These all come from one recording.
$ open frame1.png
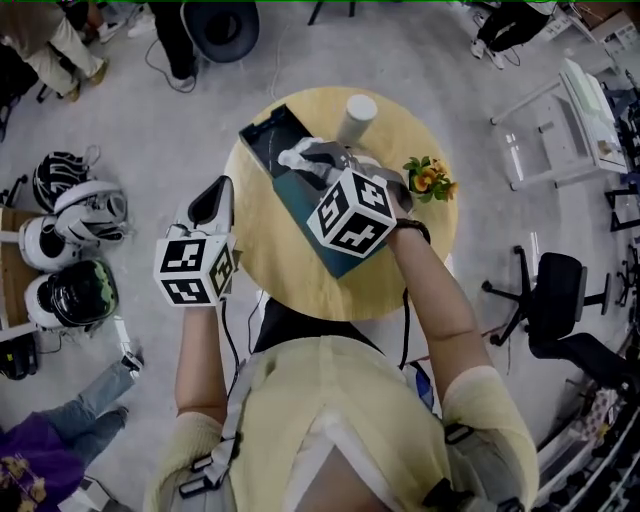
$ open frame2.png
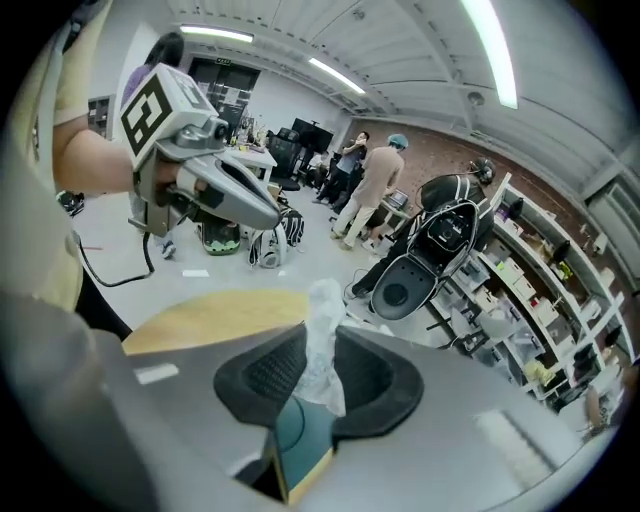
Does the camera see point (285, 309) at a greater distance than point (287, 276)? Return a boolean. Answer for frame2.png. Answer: false
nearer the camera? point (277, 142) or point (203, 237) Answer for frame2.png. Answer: point (203, 237)
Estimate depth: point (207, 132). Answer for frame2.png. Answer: 4.2in
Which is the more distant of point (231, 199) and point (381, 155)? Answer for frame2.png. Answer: point (381, 155)
